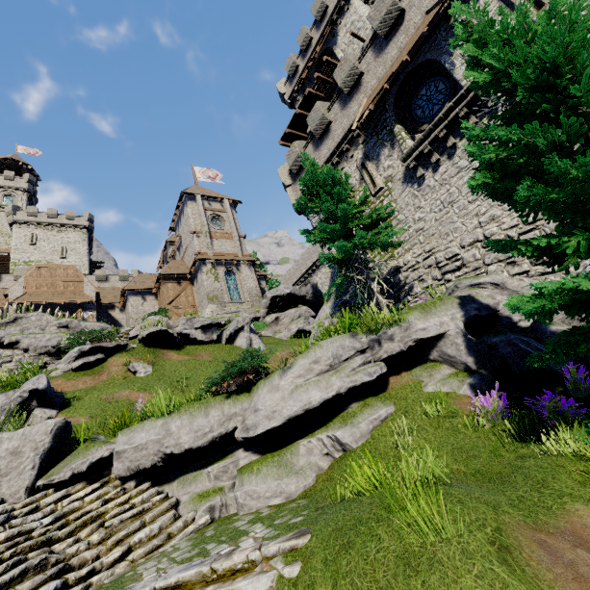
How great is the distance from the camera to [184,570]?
4115 mm

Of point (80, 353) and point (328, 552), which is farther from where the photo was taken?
point (80, 353)

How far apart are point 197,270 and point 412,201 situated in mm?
23160

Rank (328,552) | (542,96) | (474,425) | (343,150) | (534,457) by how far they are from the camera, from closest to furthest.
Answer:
(328,552) → (542,96) → (534,457) → (474,425) → (343,150)

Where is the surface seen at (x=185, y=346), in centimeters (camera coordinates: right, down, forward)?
(-665, 308, 1863)

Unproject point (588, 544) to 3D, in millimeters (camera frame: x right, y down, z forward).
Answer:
(2709, 2300, 2899)

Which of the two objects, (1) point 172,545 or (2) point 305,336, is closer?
(1) point 172,545

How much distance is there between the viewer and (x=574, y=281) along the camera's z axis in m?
3.46

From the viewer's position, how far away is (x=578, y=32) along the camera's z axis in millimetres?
3649

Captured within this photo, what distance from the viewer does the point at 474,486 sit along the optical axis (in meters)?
3.95

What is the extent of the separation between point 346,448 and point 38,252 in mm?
59908

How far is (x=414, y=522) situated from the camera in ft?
10.4

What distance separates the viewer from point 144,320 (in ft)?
59.8

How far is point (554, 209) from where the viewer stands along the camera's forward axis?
3777mm

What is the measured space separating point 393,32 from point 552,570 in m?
20.1

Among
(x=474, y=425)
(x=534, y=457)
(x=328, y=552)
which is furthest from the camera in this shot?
(x=474, y=425)

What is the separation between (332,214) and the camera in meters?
12.8

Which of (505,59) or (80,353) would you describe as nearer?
(505,59)

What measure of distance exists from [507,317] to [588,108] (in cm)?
529

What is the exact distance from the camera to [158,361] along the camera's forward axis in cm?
1599

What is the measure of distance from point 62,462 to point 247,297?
24.4 meters

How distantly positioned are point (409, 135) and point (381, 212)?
17.8 ft

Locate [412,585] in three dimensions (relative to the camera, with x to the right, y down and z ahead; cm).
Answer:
(101, 250, 270)
